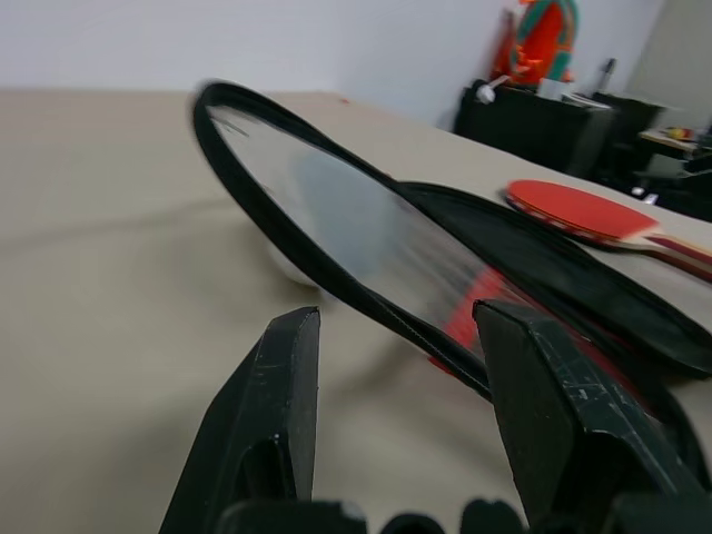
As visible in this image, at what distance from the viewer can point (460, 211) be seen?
41.9 cm

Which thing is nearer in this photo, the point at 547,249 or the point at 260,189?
the point at 260,189

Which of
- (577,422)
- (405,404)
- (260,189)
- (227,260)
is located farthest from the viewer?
(227,260)

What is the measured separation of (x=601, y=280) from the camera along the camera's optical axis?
13.71 inches

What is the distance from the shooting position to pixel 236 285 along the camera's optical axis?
22.7 centimetres

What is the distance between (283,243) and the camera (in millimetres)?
128

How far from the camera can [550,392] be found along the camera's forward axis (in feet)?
0.225

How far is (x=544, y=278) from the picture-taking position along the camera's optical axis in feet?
1.071

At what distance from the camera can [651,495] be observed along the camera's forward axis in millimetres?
56

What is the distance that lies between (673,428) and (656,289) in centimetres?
18.5

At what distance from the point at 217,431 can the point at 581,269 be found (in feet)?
1.194

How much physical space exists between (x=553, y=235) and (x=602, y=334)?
0.575 feet

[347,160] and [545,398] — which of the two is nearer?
[545,398]

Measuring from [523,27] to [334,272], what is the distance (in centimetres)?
138.7

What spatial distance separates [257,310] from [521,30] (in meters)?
1.345

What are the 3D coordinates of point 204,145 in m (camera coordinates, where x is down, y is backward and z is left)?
(-0.041, -0.140, 0.049)

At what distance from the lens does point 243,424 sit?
0.205 ft

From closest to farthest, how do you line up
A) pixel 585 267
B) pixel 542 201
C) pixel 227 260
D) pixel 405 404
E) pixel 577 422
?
pixel 577 422, pixel 405 404, pixel 227 260, pixel 585 267, pixel 542 201

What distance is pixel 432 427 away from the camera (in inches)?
6.72

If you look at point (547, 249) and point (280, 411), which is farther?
point (547, 249)

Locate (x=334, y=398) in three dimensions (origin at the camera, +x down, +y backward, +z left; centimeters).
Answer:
(5.1, -17.4, 0.9)

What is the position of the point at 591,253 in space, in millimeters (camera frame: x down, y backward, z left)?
(-16, -403, -217)

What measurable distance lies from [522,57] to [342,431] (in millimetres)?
1361
